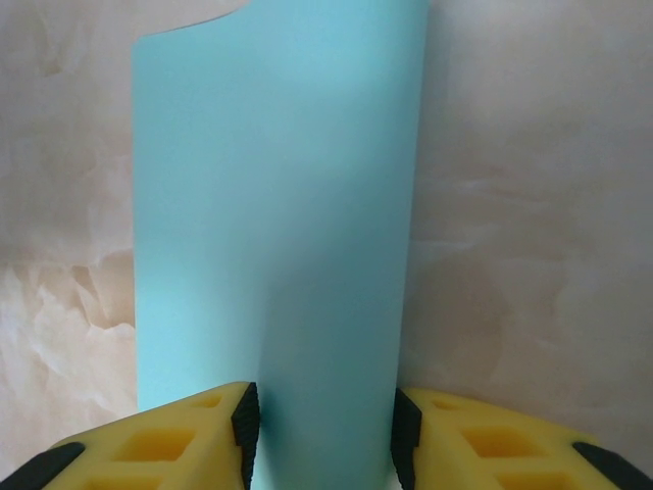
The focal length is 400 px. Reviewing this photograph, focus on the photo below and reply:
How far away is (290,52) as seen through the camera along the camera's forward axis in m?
0.089

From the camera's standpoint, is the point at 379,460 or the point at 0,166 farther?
the point at 0,166

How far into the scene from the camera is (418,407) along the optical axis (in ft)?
0.257

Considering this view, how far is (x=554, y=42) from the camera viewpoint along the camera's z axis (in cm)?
7.2

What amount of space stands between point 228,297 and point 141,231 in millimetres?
39

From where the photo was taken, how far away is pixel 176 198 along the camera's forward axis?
0.111m

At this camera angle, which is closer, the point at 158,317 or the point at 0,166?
the point at 158,317

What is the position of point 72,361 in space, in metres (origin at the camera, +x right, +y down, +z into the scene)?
(-0.092, 0.041, 0.144)

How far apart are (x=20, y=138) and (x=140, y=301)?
0.260ft

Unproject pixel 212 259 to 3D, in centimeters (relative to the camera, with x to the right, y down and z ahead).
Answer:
(-3.0, 0.3, 10.6)

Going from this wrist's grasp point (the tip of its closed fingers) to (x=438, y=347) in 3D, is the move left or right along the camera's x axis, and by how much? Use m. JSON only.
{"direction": "right", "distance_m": 0.024}

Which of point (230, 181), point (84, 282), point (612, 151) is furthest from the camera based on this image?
point (84, 282)

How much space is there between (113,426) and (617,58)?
0.108m

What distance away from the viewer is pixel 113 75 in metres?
0.120

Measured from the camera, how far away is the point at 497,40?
7.6 centimetres

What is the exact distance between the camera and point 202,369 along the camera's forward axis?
11.1 centimetres

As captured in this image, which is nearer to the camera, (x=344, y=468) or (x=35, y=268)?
(x=344, y=468)

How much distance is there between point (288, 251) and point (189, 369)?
5.0 cm

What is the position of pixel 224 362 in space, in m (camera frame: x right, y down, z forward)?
(-0.027, 0.030, 0.106)

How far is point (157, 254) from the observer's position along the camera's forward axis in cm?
11.7

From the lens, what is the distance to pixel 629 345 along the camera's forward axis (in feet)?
0.235

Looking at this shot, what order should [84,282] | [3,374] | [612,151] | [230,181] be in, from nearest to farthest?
[612,151], [230,181], [84,282], [3,374]

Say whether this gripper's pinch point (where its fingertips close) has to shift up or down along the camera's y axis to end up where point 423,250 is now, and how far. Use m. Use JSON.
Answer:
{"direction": "up", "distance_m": 0.035}

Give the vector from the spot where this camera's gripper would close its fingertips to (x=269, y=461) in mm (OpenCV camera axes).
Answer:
(-15, 17, 4)

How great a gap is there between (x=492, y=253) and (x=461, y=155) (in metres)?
0.021

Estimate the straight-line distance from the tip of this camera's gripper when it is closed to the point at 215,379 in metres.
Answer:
0.034

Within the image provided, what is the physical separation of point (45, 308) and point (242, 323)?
3.75 inches
